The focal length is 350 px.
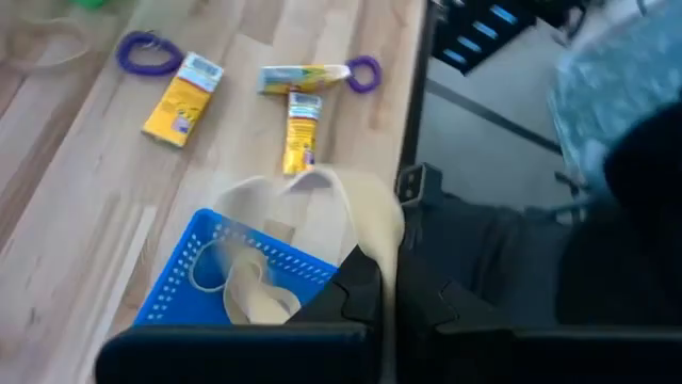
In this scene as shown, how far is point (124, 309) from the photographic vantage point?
0.904 feet

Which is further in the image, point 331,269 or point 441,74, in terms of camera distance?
point 441,74

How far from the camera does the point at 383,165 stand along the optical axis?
0.407 metres

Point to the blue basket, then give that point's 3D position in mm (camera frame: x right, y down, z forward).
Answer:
(203, 266), at (-122, 62, 300)

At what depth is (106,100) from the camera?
1.009 ft

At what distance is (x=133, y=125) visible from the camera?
1.023 feet

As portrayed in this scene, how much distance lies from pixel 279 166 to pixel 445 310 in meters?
0.311

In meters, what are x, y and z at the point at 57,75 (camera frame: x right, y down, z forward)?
(-0.250, -0.104, 0.297)

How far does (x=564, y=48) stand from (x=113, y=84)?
8.856 ft

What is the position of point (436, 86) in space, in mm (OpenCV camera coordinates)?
(459, -530, 1698)

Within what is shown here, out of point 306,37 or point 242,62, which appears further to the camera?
point 306,37

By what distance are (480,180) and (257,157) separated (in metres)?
1.489

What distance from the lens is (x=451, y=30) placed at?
67.2 cm

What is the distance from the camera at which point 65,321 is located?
25.9cm

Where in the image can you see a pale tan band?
[341,203]

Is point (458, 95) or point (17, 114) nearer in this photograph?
point (17, 114)

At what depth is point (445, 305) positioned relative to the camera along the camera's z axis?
0.208 ft

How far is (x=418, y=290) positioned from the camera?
6.9 cm

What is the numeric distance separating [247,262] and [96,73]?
22.2cm
